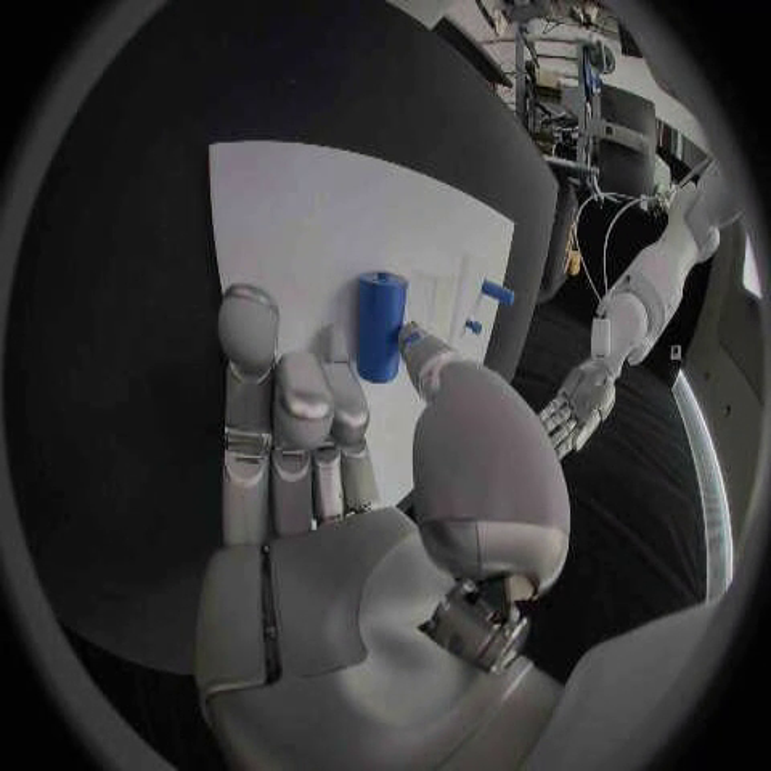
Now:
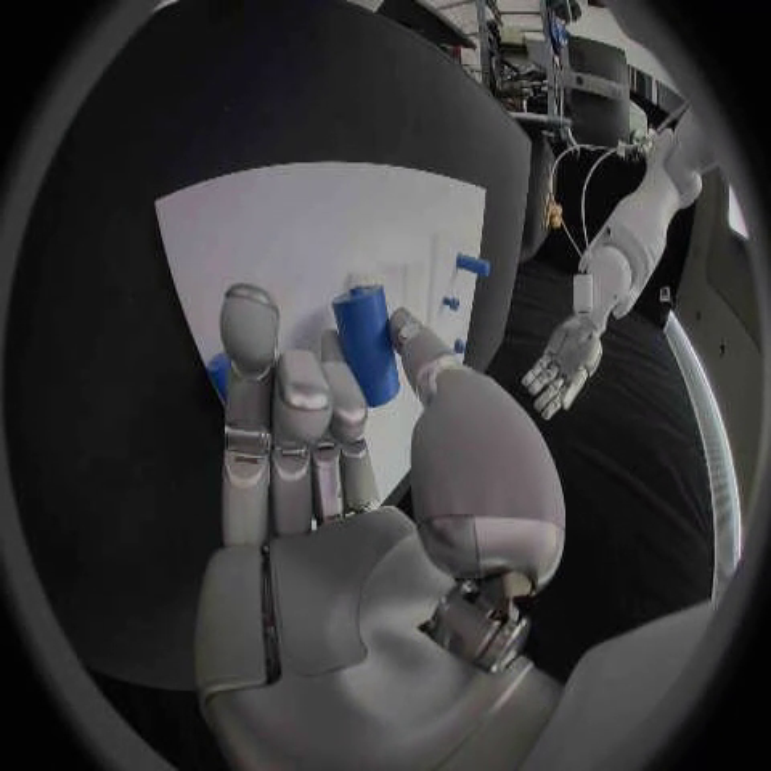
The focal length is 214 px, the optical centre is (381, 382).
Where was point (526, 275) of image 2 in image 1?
[542, 318]
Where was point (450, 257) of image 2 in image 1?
[476, 281]
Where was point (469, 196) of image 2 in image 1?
[498, 226]
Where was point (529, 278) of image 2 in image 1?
[544, 322]
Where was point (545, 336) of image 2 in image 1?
[557, 380]
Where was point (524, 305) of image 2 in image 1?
[538, 348]
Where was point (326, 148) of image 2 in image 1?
[372, 145]
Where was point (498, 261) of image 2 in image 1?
[520, 292]
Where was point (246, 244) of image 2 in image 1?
[285, 213]
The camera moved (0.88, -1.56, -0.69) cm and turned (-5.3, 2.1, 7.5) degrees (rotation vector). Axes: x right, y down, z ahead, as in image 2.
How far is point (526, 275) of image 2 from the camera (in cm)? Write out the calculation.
Same point in image 1: (542, 318)
Lens distortion: too large to triangulate
Depth by eye ≈ 186.1 cm
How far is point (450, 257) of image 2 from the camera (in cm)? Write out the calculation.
Same point in image 1: (476, 281)
Lens distortion: too large to triangulate
Depth by eye ≈ 25.7 cm
